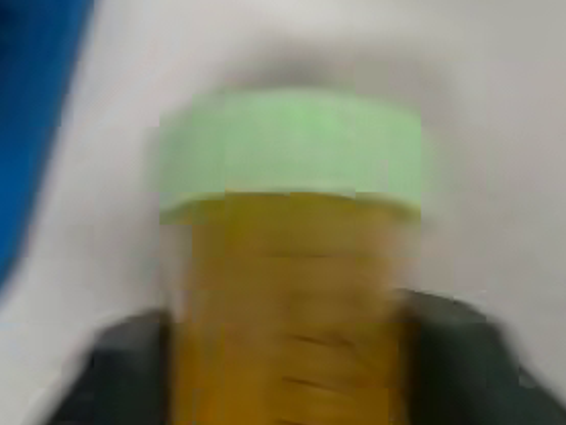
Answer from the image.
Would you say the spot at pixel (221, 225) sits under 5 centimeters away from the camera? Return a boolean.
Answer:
false
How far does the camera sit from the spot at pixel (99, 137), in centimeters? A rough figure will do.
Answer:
About 12 centimeters from the camera.
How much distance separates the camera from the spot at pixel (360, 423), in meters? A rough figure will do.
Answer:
0.09 meters or so.
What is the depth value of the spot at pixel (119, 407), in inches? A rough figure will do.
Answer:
The spot at pixel (119, 407) sits about 3 inches away.
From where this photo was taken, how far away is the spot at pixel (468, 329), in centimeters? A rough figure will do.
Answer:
Roughly 9 centimeters.
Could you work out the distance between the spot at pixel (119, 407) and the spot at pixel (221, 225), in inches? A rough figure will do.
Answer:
Close to 1 inch.
